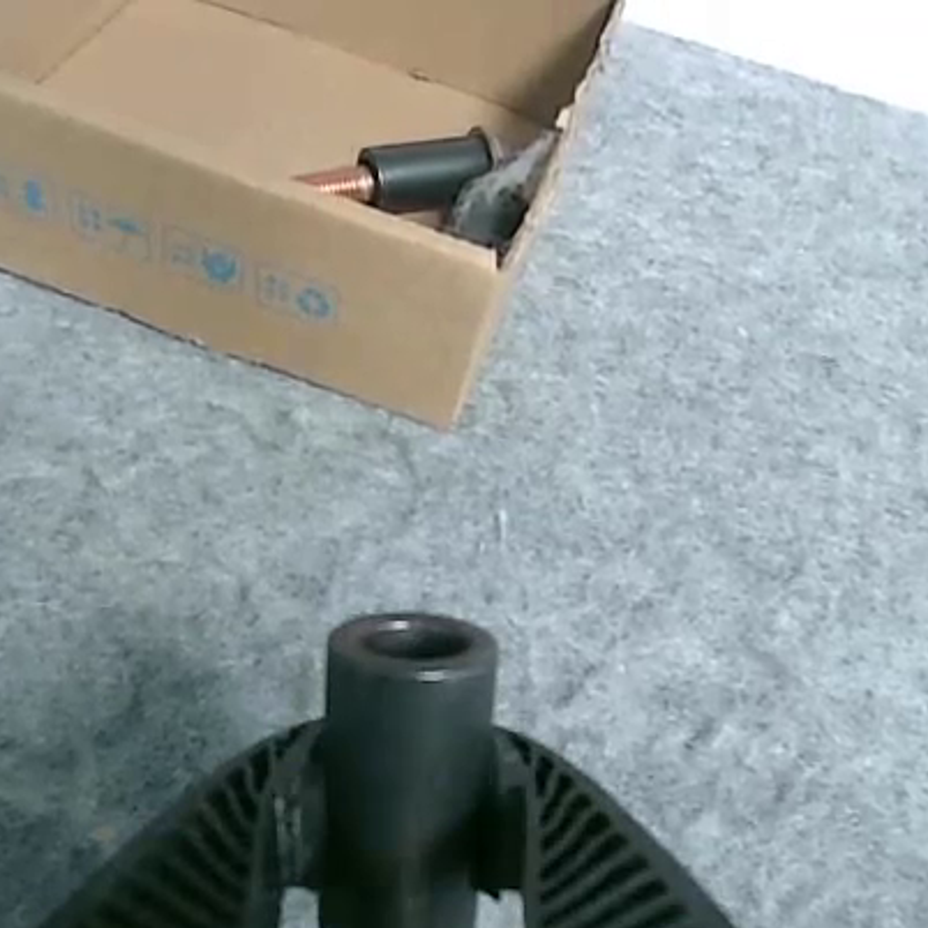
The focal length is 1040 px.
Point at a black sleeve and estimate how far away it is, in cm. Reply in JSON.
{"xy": [407, 696], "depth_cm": 11.1}
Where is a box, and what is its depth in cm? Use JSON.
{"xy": [160, 257], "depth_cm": 23.4}
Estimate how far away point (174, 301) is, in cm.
24.4
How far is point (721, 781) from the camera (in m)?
0.209
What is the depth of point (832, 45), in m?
0.391
